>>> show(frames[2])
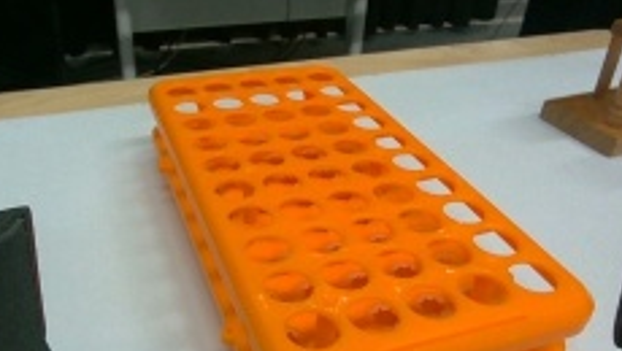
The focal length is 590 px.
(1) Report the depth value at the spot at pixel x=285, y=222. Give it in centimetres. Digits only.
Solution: 24.4
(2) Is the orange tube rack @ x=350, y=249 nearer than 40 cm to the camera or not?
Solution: Yes
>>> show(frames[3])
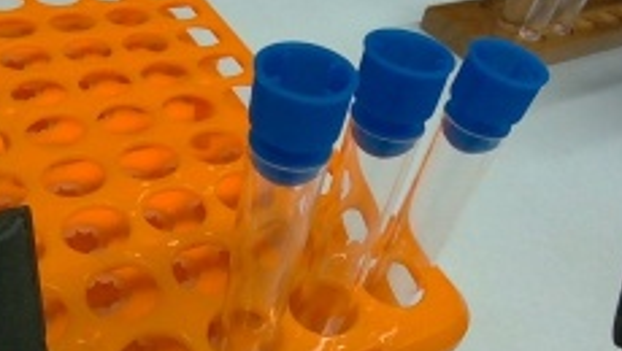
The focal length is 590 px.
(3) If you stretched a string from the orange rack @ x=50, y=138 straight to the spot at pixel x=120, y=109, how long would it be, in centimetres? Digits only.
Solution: 2.6
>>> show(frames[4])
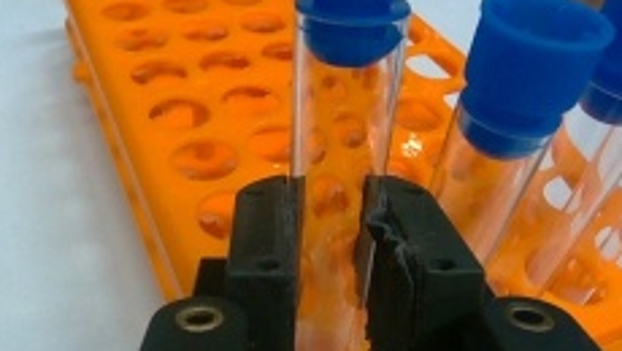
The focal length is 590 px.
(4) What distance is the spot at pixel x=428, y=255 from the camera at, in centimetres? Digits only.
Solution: 7.5
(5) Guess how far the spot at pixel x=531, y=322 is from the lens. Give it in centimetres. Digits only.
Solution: 7.3
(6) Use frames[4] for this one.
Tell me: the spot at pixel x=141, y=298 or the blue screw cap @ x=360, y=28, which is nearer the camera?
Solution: blue screw cap @ x=360, y=28
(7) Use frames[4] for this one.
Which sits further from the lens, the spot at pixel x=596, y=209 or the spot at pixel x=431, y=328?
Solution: spot at pixel x=596, y=209
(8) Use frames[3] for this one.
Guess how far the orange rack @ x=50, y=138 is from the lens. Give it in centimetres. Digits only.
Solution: 18.1
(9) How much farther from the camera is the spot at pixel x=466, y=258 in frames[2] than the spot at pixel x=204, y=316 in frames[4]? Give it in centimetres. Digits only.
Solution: 16.5
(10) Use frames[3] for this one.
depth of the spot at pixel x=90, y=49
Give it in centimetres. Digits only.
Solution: 22.6
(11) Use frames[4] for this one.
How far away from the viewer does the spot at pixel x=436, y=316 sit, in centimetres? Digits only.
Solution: 7.4
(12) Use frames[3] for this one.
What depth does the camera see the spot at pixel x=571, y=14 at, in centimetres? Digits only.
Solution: 39.5
